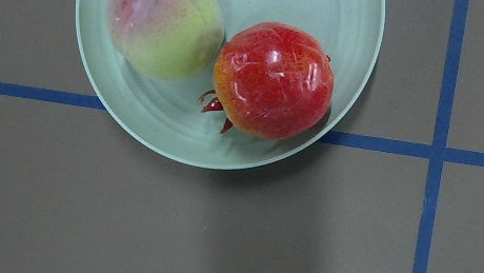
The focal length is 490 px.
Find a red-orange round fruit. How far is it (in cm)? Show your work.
Location: (273, 73)
Endpoints: (214, 70), (332, 91)
Size in pixels = sqrt((332 - 214)^2 + (91 - 70)^2) = 120 px
Real size: about 7.8 cm
Depth = focal length * real size / size in pixels = 490 * 7.8 / 120 = 31.9 cm
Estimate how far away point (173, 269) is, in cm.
38.9
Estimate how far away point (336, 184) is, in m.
0.371
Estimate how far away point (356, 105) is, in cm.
36.7
